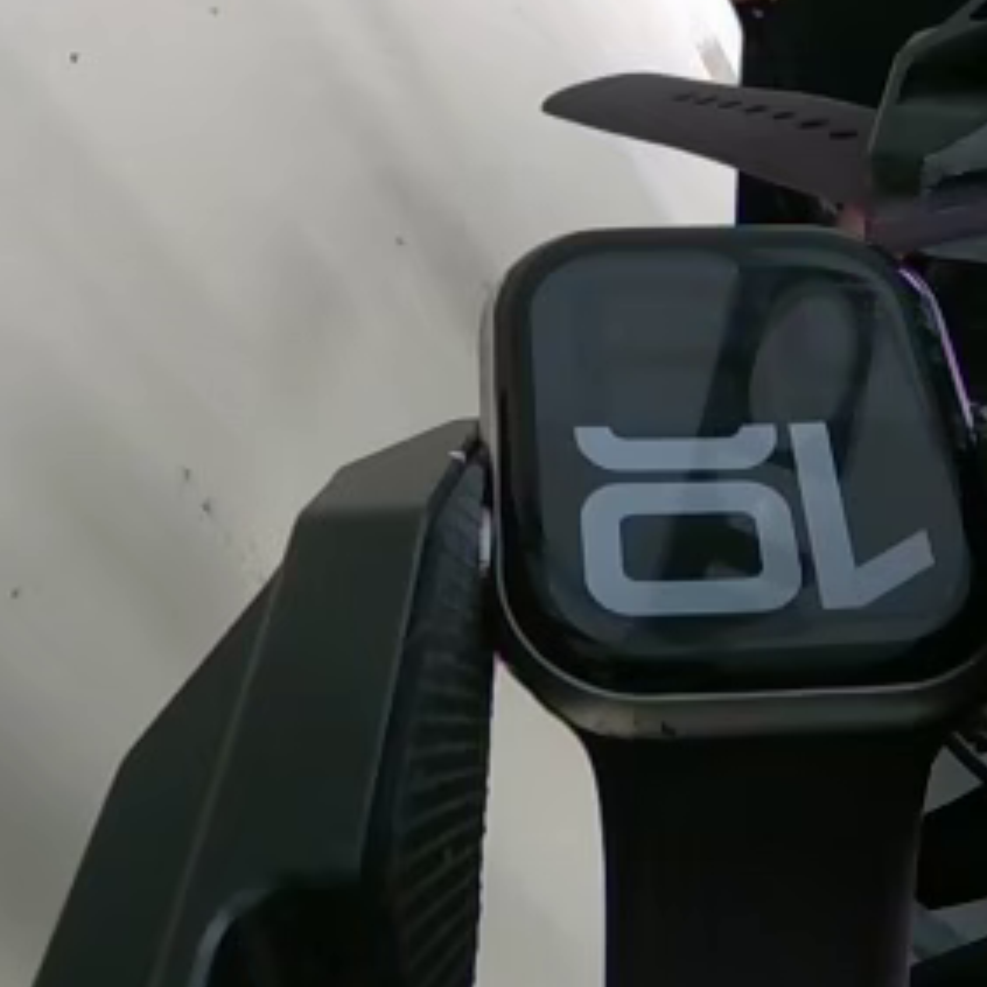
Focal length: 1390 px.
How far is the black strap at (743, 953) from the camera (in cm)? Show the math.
Real size: about 2.0 cm
Opposite edges: (610, 953), (908, 953)
Size in pixels = 908 - 610 = 298 px
Distance from the camera = focal length * real size / size in pixels = 1390 * 2.0 / 298 = 9.3 cm
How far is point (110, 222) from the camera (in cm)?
18.7
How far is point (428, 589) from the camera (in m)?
0.077
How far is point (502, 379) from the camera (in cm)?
9.8
